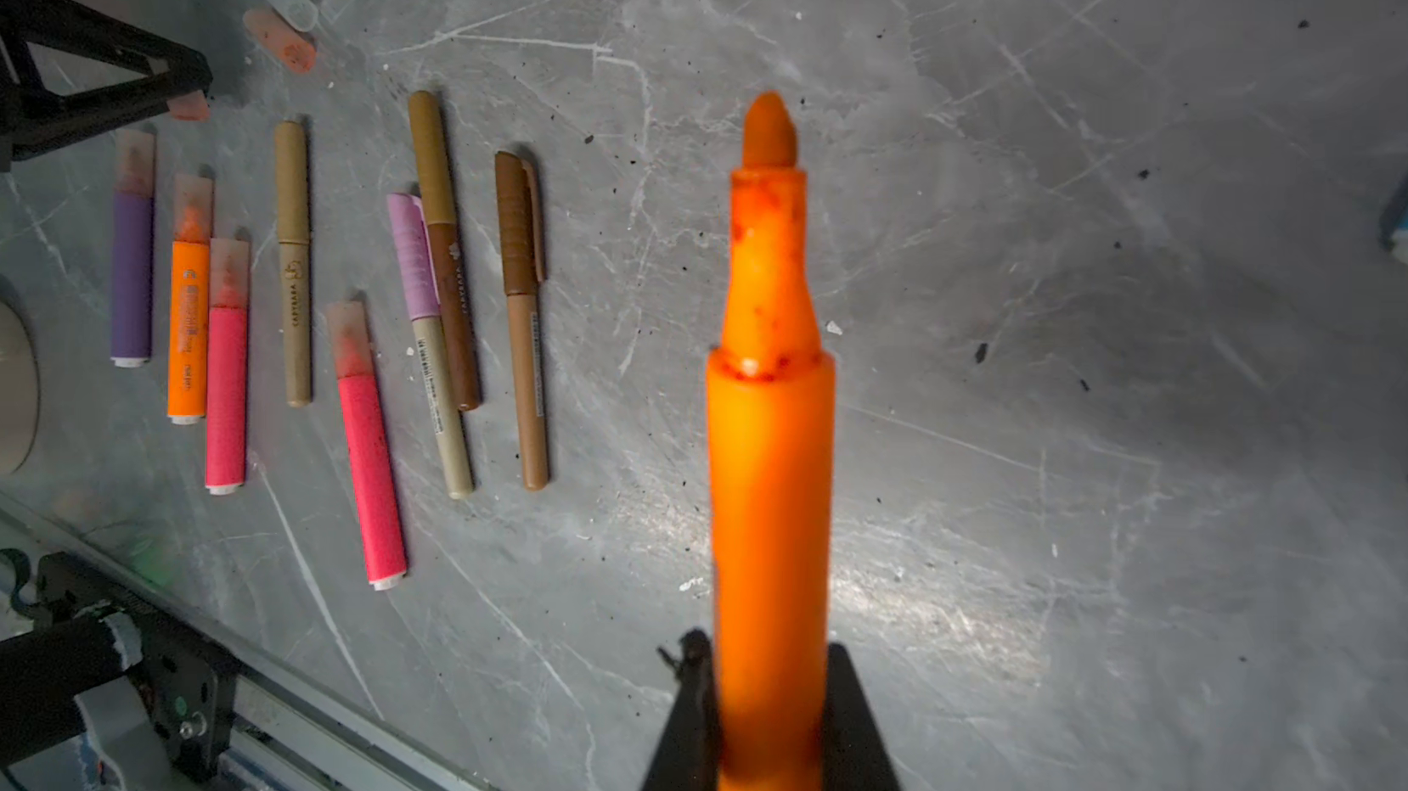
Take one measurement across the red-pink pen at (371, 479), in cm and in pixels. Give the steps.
Real size ≈ 13.2 cm
Edge pixels: (344, 302), (389, 587)
Apparent size = √((389 - 344)² + (587 - 302)²) = 289 px
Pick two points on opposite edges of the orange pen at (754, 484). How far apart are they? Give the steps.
Real size ≈ 1.4 cm
Edge pixels: (712, 484), (830, 484)
Apparent size = 830 - 712 = 118 px
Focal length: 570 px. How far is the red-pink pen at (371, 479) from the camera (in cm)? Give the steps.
Depth = focal length × real size / apparent size = 570 × 13.2 / 289 = 26.0 cm
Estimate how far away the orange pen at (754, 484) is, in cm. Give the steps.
Depth = focal length × real size / apparent size = 570 × 1.4 / 118 = 6.8 cm
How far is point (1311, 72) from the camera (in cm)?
16.1
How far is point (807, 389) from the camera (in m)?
0.06
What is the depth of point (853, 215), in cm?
20.6
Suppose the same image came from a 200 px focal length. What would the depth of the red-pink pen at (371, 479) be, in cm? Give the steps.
Depth = focal length × real size / apparent size = 200 × 13.2 / 289 = 9.1 cm
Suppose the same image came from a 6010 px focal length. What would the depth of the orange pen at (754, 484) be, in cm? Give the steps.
Depth = focal length × real size / apparent size = 6010 × 1.4 / 118 = 71.3 cm
